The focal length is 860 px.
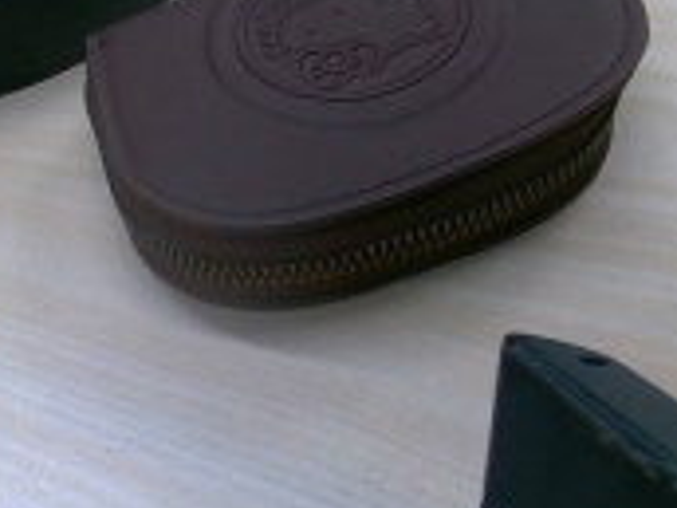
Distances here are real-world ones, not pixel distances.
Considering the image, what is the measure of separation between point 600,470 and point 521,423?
0.051 ft

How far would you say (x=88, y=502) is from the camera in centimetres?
15.2

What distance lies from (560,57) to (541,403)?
0.323 feet

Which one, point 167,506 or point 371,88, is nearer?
point 167,506

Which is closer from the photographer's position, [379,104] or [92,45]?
[379,104]

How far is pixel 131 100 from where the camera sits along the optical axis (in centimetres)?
17.9

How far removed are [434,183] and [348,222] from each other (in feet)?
0.054

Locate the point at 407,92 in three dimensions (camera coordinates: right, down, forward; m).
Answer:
(0.012, -0.030, 0.173)

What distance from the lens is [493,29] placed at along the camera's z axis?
0.182 metres

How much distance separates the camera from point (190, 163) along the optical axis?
16.6 cm

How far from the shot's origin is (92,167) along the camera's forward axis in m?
0.207

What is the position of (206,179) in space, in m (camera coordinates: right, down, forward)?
(-0.025, -0.014, 0.163)

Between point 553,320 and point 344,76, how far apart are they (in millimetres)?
62

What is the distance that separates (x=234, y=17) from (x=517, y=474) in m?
0.127

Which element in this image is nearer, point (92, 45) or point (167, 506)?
point (167, 506)

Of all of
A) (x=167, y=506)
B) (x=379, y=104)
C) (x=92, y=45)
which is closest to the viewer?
(x=167, y=506)

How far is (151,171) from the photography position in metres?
0.167

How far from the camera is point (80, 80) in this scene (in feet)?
0.749

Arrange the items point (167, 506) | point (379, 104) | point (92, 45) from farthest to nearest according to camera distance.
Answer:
point (92, 45), point (379, 104), point (167, 506)

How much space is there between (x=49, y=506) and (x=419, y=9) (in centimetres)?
12.5

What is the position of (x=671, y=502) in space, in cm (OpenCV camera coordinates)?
(2.7, 2.0, 7.5)

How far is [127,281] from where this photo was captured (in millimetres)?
184

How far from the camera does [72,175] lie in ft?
0.676
